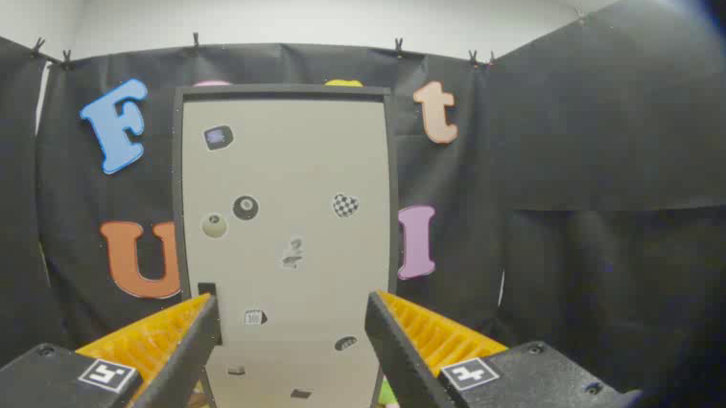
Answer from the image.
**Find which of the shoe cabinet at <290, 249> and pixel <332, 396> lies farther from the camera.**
Pixel <332, 396>

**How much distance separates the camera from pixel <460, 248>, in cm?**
124 cm

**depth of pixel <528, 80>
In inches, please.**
41 in

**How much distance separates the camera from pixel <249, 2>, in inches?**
46 in

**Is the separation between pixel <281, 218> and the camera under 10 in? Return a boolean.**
False

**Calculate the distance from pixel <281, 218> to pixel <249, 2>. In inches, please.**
55 in

